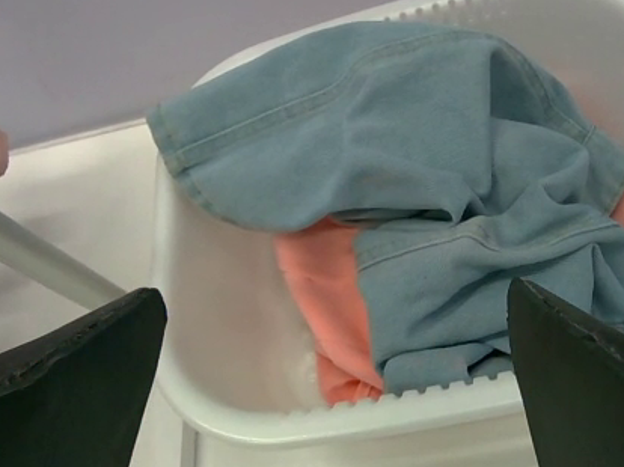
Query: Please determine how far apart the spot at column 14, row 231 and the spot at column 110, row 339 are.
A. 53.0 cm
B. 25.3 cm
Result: B
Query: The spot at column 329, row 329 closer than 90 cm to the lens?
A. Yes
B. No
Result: A
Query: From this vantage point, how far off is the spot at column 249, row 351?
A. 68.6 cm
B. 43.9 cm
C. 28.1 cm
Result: B
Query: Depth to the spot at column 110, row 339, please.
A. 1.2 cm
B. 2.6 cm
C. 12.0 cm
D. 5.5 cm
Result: C
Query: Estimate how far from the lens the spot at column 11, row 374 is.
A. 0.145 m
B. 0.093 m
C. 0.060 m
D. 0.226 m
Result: B
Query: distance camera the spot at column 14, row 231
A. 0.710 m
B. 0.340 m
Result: B
